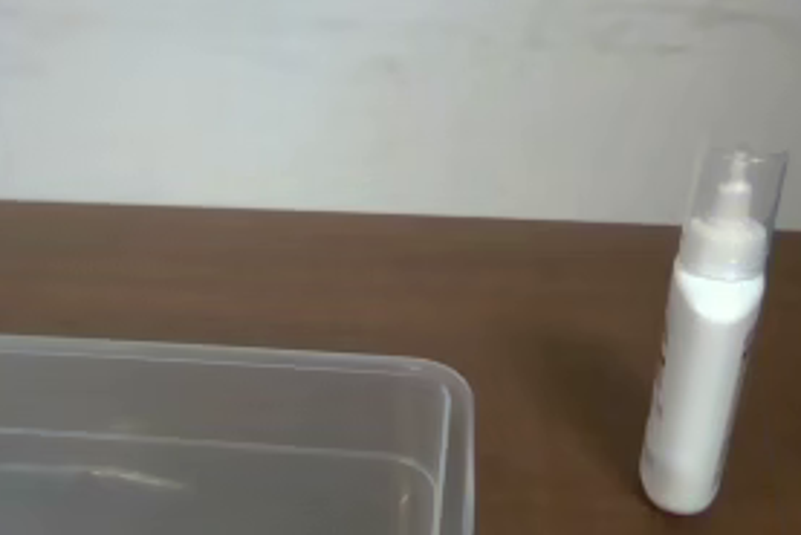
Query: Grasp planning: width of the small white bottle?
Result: 2.8 cm
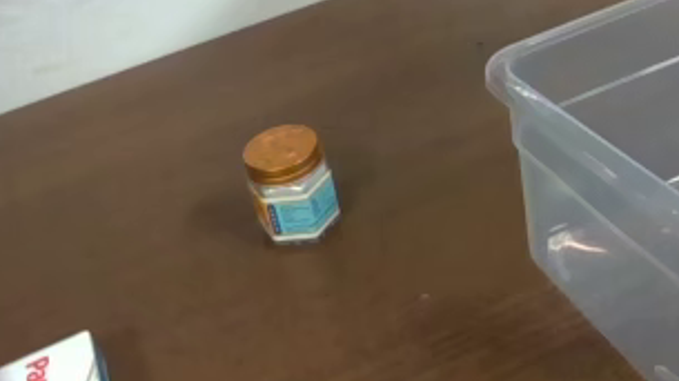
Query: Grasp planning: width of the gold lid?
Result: 3.8 cm
